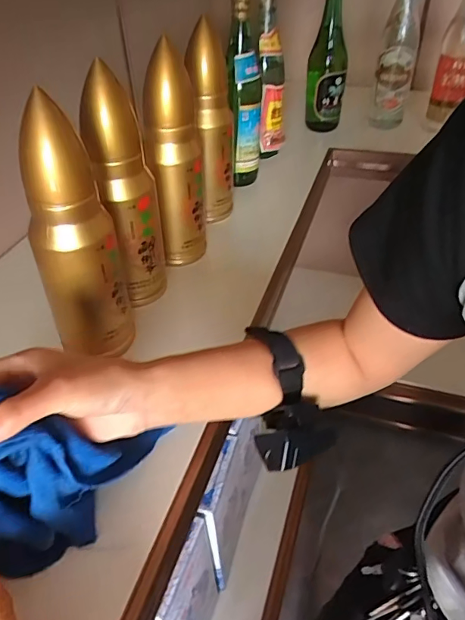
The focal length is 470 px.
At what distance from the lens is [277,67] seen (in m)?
0.752

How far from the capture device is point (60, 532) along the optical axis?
32.8 centimetres

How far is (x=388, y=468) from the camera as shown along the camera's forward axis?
1.106 m

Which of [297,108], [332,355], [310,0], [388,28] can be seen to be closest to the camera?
[332,355]

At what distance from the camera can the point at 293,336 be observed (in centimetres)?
40.1

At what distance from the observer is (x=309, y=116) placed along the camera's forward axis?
3.017 ft

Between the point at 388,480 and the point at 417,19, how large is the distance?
94.3 centimetres

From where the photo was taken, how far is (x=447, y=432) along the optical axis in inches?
45.74

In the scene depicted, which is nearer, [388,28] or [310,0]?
[388,28]

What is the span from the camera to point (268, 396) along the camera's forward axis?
0.370m

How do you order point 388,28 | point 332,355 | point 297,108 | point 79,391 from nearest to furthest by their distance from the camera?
point 79,391 < point 332,355 < point 388,28 < point 297,108

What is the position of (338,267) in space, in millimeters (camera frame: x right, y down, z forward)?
(318, -129, 1416)

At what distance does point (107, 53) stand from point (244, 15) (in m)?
0.504

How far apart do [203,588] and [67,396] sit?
19.27 inches

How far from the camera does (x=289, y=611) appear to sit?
90.9cm

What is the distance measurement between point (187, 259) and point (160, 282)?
0.072 m

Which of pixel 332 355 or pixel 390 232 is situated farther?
pixel 332 355

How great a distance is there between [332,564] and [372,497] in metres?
0.172

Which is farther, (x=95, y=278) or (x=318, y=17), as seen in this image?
(x=318, y=17)

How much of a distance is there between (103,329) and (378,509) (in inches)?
35.33

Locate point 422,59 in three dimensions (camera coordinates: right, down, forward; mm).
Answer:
(336, -444, 833)

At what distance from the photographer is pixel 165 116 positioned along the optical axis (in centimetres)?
52.7

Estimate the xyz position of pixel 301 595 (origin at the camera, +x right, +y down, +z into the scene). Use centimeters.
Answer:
(13.8, 56.7, 93.5)
